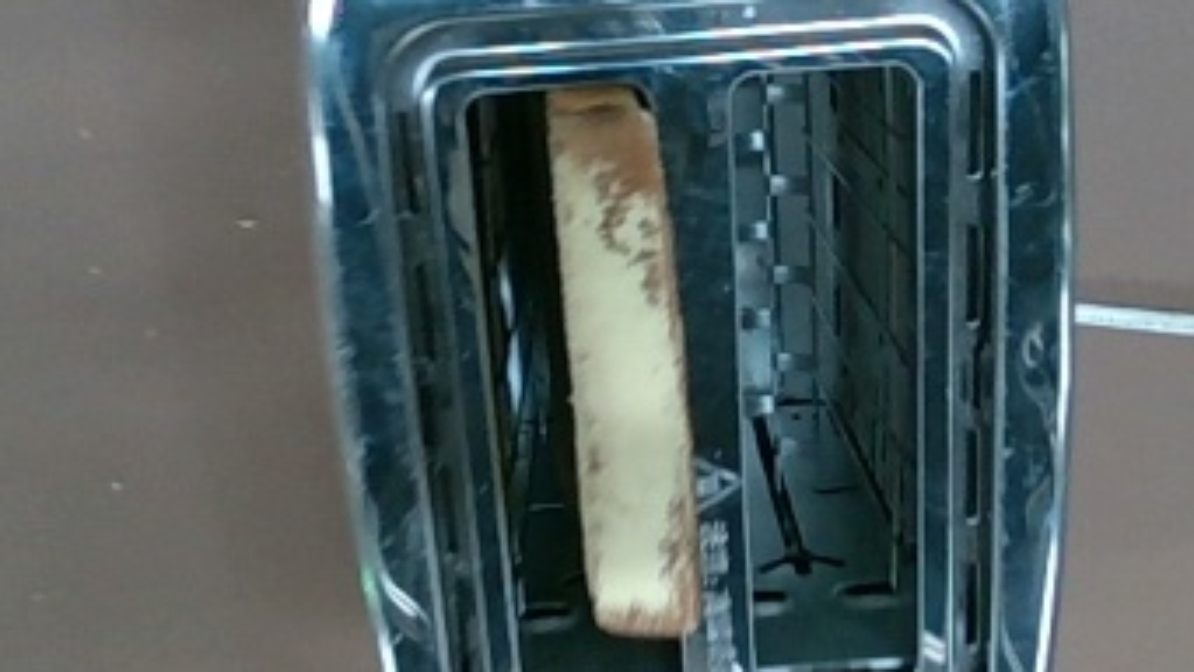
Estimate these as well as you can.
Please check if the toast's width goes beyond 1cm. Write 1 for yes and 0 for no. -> 1
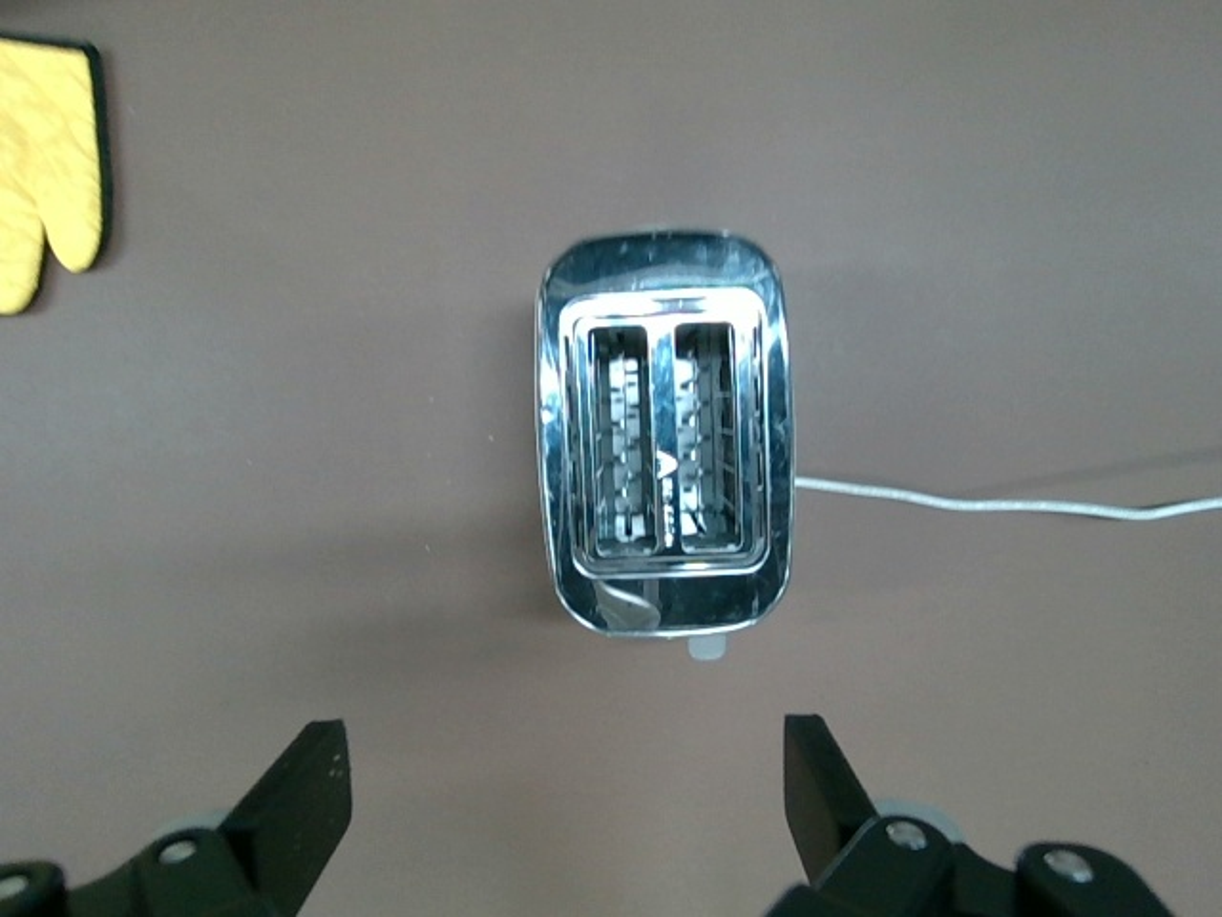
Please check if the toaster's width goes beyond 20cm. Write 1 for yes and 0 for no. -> 0
